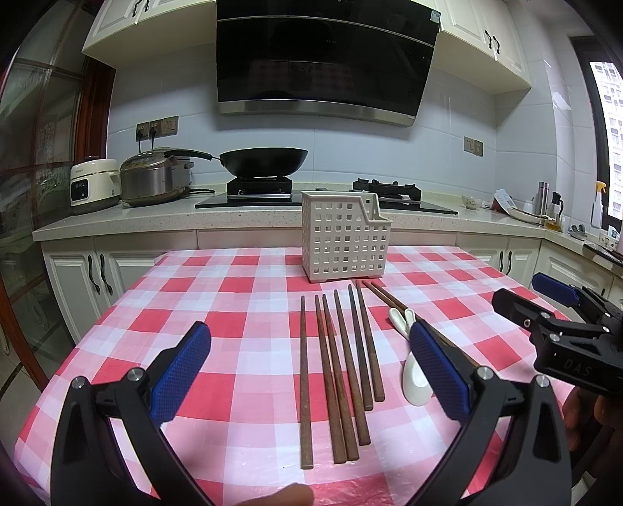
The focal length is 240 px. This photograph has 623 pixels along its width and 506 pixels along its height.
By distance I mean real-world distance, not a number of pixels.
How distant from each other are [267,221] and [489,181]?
4.867 feet

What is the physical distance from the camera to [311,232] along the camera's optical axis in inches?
14.83

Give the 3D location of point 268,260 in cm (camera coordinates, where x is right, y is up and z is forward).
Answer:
(-8.9, -1.0, 50.4)

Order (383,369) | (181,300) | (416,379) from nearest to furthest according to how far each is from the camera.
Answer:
(416,379) → (383,369) → (181,300)

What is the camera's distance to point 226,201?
648 millimetres

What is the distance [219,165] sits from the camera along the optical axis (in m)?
1.02

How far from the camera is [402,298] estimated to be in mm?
361

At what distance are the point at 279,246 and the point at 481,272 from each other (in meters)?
0.49

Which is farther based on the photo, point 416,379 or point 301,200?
point 301,200

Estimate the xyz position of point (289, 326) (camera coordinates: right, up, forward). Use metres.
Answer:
(-0.026, -0.088, 0.292)

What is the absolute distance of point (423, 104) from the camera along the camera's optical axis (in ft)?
3.30

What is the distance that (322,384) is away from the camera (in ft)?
0.67

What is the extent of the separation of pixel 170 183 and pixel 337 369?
0.84 metres

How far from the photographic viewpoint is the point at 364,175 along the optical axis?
1.12 m

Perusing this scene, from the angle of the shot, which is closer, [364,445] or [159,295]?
[364,445]

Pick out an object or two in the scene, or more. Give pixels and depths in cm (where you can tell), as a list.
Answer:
- white perforated plastic holder (345,236): 39.0 cm
- kitchen counter (116,222): 48.7 cm
- pressure cooker (153,180): 67.8 cm
- rice cooker (93,189)
- red-and-white checked tablecloth (241,311): 31.8 cm
- black wok (263,161): 67.6 cm

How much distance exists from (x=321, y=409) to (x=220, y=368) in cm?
10.9

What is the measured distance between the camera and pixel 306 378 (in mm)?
211
